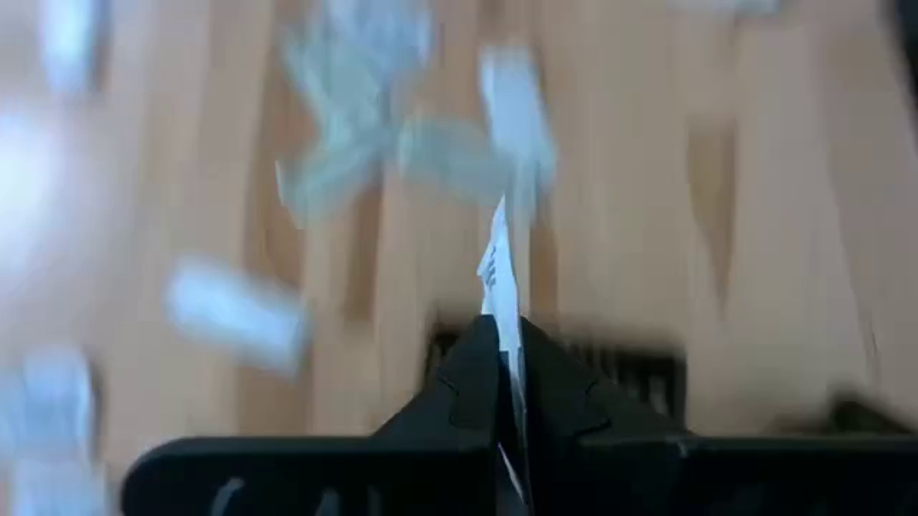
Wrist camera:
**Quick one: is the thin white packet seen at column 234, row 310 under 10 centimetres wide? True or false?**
True

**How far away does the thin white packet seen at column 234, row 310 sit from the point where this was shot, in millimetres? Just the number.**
270

